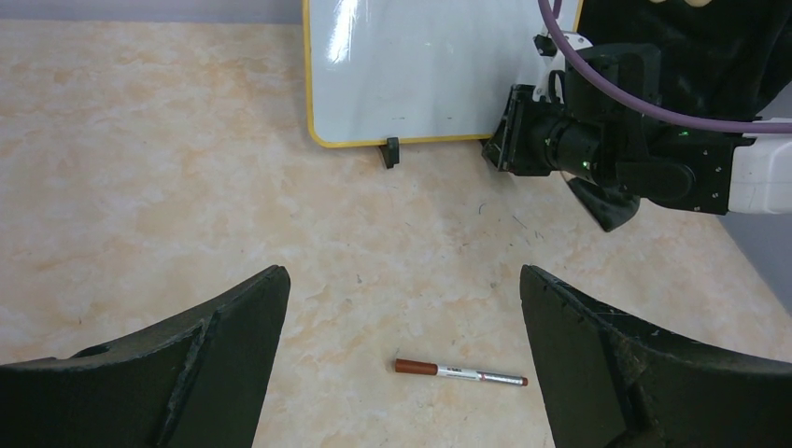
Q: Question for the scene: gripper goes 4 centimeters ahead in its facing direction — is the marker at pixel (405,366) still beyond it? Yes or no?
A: Yes
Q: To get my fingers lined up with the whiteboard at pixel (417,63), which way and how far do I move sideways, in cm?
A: Right by 1.6 centimeters
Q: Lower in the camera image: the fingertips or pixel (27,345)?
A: Pixel (27,345)
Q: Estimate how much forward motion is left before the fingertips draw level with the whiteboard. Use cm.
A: About 35.3 centimeters
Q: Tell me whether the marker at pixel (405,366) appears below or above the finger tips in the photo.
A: Below
